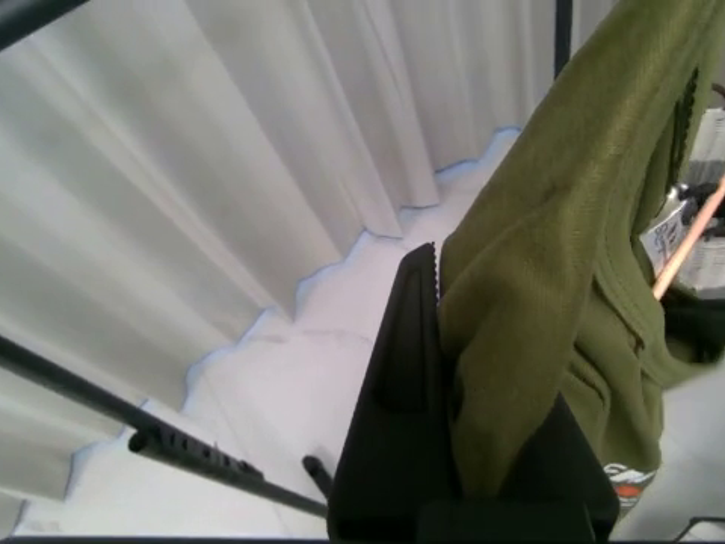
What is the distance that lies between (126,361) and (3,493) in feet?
1.44

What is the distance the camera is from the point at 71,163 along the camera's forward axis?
0.98 meters

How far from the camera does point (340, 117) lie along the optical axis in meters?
1.21

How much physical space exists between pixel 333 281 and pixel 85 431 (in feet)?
2.66

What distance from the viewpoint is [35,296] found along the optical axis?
1.07 meters

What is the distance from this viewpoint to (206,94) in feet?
3.42

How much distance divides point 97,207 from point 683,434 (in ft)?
4.44

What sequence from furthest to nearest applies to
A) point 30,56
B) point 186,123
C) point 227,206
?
point 227,206, point 186,123, point 30,56

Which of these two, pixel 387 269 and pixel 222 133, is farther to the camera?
pixel 387 269

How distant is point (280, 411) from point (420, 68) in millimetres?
1004

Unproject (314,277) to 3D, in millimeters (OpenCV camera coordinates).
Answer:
(-147, 18, 1581)

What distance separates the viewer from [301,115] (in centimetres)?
120.3

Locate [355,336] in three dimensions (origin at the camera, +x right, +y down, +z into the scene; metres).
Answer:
(-0.016, 0.186, 1.419)

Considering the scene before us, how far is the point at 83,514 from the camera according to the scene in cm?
136.0

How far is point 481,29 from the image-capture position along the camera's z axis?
1.34 meters

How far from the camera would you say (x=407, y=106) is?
50.68 inches

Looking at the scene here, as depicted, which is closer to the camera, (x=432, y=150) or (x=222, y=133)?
(x=222, y=133)

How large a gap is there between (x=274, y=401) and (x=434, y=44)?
1.06m

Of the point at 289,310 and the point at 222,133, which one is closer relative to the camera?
the point at 222,133

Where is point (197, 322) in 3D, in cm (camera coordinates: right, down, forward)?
(-45.8, 14.2, 140.1)

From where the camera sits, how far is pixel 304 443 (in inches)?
50.55

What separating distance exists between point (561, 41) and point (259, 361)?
1157 millimetres

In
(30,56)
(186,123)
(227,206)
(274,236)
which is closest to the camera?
(30,56)
